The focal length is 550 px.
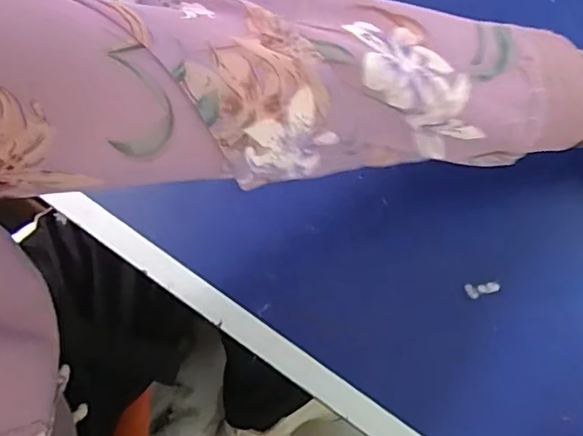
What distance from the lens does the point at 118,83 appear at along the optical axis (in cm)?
21.9

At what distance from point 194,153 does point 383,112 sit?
0.104m

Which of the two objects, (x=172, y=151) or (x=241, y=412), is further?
(x=241, y=412)

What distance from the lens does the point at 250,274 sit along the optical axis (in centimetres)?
40.2

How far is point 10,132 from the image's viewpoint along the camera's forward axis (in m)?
0.205

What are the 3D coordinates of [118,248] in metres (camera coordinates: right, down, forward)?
(-0.119, 0.020, 0.409)

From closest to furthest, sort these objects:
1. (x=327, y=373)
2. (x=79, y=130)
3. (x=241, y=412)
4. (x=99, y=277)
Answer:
(x=79, y=130) → (x=327, y=373) → (x=99, y=277) → (x=241, y=412)

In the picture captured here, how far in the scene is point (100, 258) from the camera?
53.8 cm

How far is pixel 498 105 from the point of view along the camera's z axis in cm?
29.5

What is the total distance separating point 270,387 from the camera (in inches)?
29.71

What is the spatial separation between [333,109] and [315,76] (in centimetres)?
2.0

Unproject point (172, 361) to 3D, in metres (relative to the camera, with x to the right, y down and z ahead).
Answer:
(-0.114, 0.139, 0.577)

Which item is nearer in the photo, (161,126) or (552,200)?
(161,126)

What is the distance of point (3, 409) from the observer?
11.70 inches

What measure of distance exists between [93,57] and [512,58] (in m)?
0.218

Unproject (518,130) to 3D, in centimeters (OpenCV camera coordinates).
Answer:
(13.4, -5.2, 30.9)

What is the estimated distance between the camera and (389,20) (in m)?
0.282

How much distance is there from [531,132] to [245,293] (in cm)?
21.9

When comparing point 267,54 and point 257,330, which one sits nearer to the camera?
point 267,54

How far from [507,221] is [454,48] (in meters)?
0.158

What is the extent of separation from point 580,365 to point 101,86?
34.5cm

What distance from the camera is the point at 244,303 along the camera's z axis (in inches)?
15.48

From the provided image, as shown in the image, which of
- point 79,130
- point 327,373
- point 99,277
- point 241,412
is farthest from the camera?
point 241,412
